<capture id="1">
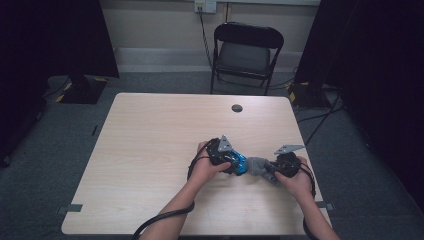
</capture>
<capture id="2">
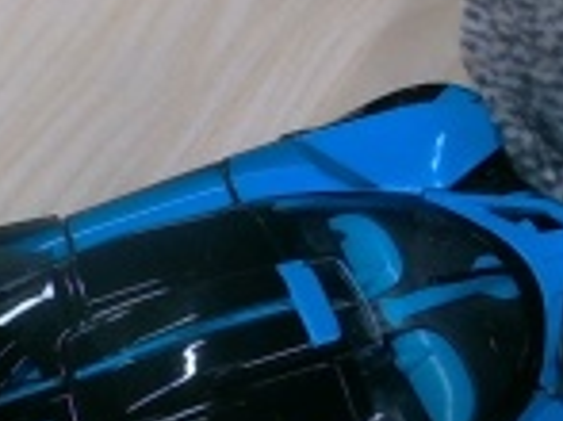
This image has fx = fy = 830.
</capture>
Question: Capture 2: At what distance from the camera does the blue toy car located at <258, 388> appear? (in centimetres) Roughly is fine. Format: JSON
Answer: {"answer_cm": 9}

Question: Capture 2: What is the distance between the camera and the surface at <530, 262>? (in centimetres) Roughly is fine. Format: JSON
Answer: {"answer_cm": 10}

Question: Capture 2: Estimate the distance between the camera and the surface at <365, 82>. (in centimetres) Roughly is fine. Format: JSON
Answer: {"answer_cm": 17}

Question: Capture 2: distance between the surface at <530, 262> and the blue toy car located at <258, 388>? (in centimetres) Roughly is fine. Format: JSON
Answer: {"answer_cm": 4}

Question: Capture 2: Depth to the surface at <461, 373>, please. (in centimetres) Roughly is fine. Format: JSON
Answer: {"answer_cm": 9}

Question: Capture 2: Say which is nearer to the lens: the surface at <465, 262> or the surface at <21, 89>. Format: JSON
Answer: {"answer": "surface at <465, 262>"}

